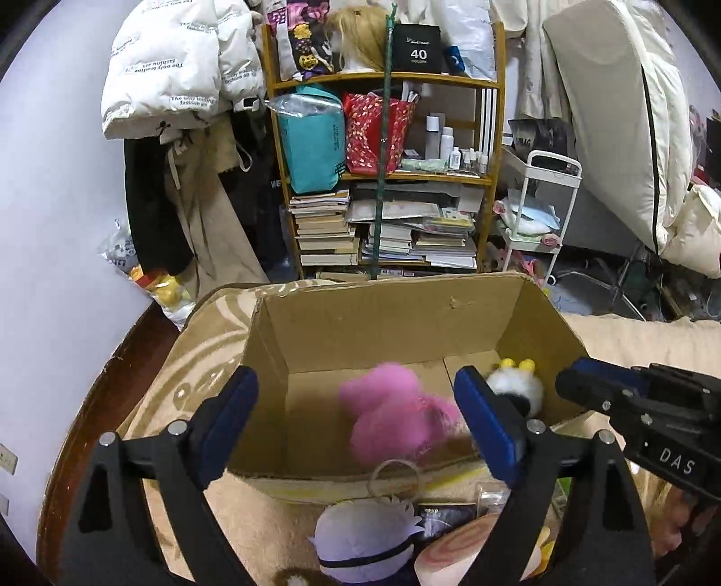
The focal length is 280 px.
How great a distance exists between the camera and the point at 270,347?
0.23 meters

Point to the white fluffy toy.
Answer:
[516,386]

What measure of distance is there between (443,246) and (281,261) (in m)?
0.62

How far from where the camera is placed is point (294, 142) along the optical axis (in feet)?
2.27

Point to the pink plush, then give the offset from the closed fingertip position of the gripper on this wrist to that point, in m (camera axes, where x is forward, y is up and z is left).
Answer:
(397, 419), offset (0.071, -0.064, -0.032)

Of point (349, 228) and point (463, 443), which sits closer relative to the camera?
point (463, 443)

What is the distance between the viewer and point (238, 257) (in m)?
0.91

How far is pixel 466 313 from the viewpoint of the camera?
25.2cm

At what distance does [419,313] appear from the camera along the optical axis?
24.5 cm

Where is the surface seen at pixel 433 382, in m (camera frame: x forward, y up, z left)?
(0.270, -0.091, -0.079)

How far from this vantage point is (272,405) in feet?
0.70

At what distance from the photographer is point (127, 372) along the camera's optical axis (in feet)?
2.57

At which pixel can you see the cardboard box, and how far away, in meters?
[388,325], 0.249 meters

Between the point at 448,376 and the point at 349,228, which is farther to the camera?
the point at 349,228

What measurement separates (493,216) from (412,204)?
0.28m

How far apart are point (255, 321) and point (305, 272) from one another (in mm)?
897

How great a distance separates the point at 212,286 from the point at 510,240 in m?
1.01

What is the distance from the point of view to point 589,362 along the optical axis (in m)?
0.12

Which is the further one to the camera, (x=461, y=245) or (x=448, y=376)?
(x=461, y=245)

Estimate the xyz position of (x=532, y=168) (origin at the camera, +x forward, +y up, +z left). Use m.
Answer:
(0.570, 0.330, -0.464)
